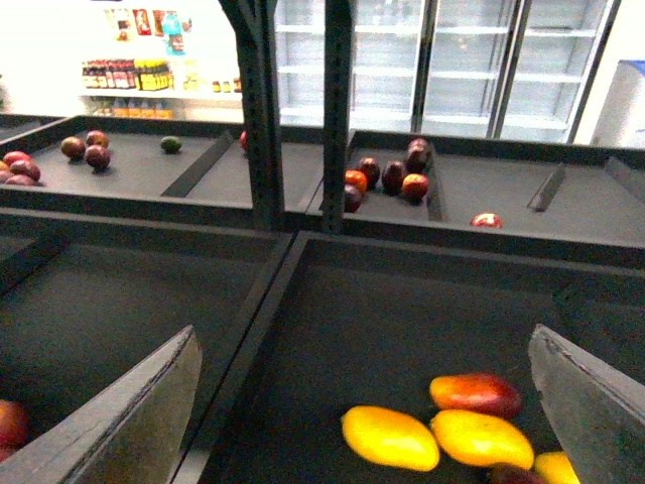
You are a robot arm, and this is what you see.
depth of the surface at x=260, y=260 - 89.0 cm
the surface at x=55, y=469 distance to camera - 5.9 cm
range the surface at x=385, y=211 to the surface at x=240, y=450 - 73.6 cm
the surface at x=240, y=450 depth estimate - 51.4 cm
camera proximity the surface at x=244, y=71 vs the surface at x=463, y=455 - the surface at x=463, y=455
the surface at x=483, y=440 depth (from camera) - 47.6 cm
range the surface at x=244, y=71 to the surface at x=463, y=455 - 69.8 cm
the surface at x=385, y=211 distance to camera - 109.4 cm
